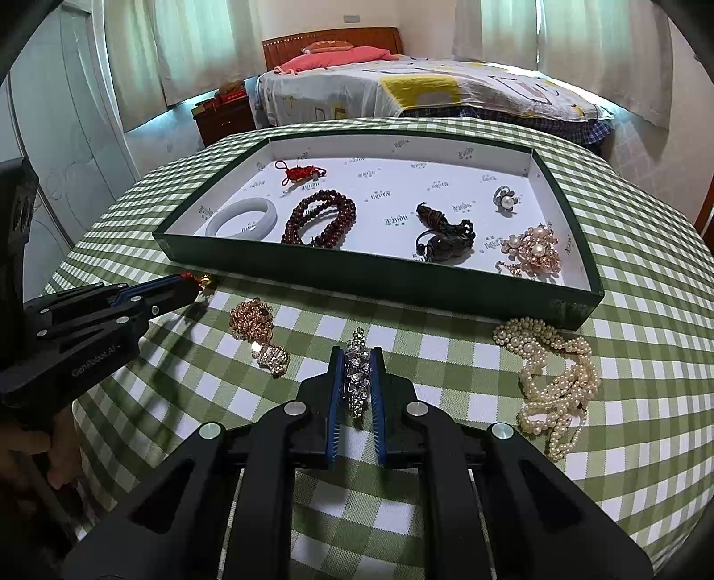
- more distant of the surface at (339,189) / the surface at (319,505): surface at (339,189)
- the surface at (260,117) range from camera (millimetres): 1994
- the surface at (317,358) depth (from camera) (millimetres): 140
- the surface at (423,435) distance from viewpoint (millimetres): 68
